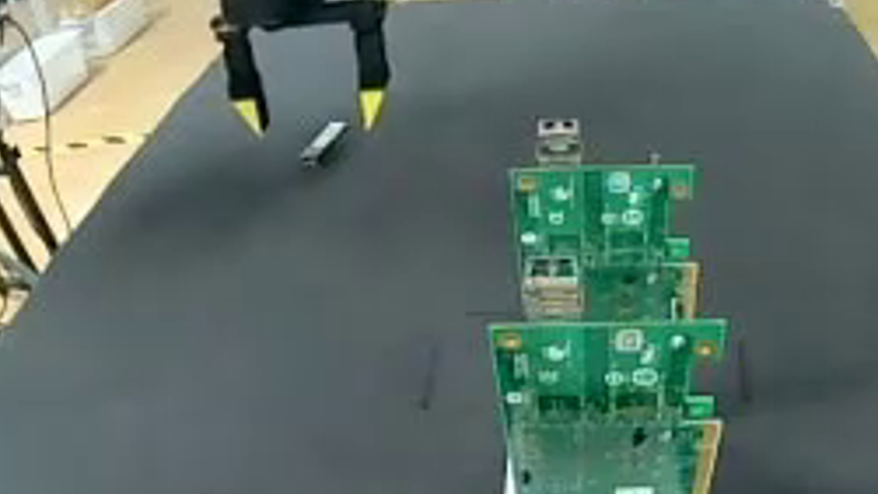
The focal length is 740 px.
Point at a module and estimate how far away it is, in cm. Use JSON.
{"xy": [596, 250], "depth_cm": 27.4}
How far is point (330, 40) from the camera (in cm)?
72.4
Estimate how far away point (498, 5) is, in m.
0.744
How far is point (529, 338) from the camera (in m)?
0.202
